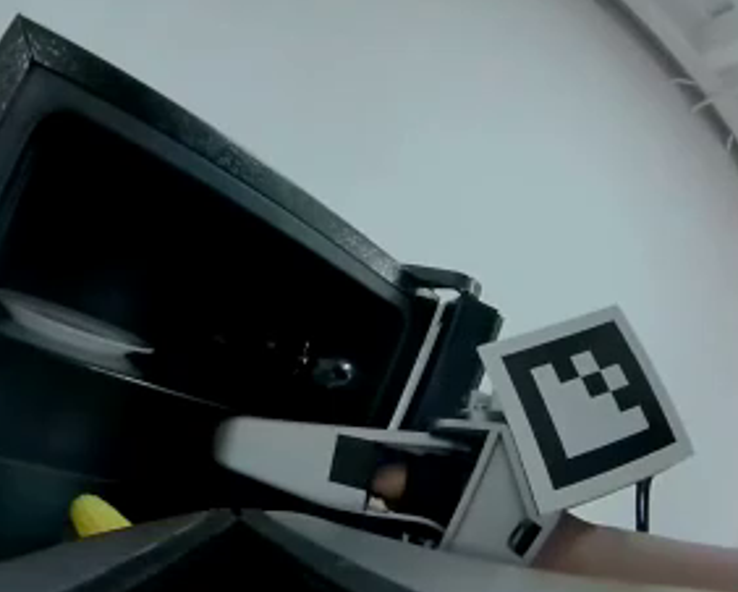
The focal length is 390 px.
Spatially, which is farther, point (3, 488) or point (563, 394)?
point (3, 488)

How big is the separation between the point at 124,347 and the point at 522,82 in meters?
1.33

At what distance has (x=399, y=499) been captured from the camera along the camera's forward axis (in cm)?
15.4

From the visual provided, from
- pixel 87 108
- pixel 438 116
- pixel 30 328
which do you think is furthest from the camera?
pixel 438 116

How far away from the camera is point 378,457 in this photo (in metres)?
0.16

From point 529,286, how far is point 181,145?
3.683 feet

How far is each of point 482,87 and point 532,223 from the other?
40.4 centimetres

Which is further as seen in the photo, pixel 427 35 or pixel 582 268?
pixel 582 268

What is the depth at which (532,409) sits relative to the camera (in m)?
0.14

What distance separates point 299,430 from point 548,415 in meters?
0.10

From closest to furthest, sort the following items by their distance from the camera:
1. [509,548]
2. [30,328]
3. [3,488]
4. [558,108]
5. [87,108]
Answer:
[509,548]
[87,108]
[30,328]
[3,488]
[558,108]

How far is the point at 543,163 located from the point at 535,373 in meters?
1.24

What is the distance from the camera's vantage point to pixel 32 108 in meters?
0.13

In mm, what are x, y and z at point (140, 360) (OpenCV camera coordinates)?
(-237, 69, 364)

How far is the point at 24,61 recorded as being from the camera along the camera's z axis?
12.3 cm

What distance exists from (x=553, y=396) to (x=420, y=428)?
0.698ft

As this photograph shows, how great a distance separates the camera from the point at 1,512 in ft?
1.10

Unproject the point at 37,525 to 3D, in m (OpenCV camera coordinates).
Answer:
(-0.442, 0.336, 0.374)

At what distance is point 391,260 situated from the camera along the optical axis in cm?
33.6

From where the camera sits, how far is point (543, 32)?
1.29 metres

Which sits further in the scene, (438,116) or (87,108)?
(438,116)

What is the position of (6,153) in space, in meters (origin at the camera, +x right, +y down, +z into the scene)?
(-0.158, -0.070, 0.124)

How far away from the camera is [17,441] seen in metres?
0.35
